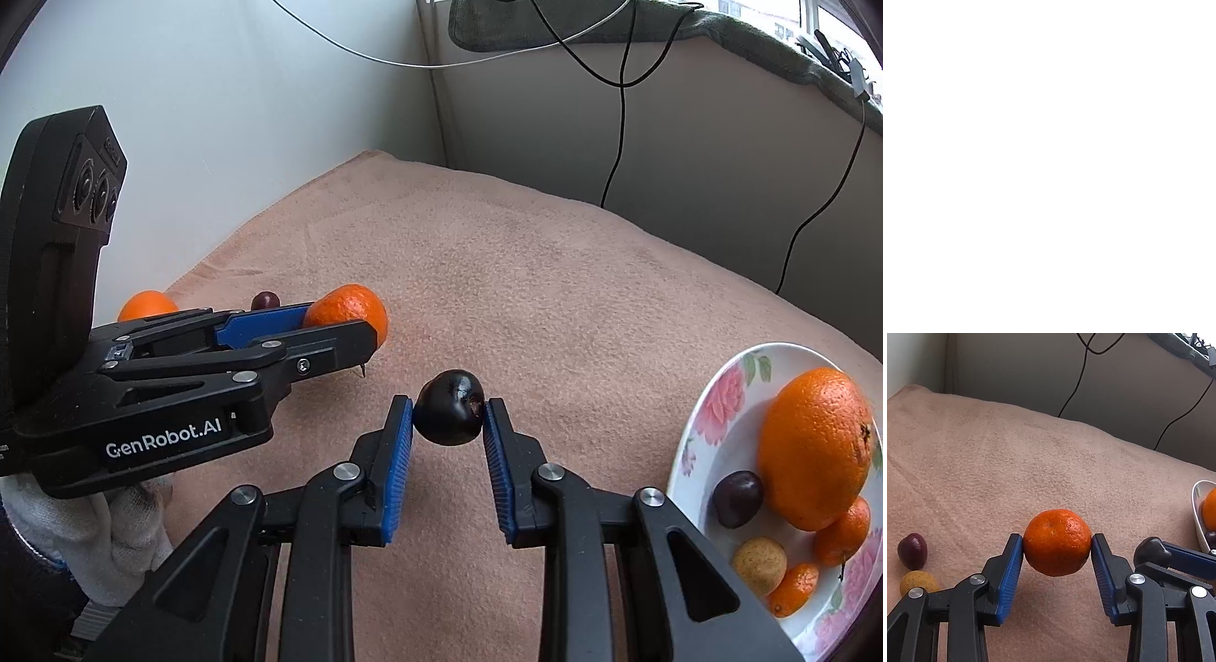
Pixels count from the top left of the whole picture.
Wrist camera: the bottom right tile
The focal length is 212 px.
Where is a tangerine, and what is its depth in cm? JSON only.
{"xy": [1057, 542], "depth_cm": 10.6}
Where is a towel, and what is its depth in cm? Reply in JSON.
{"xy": [1026, 463], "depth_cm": 20.5}
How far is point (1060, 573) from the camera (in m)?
0.111
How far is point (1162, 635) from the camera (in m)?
0.047
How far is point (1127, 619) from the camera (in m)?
0.064
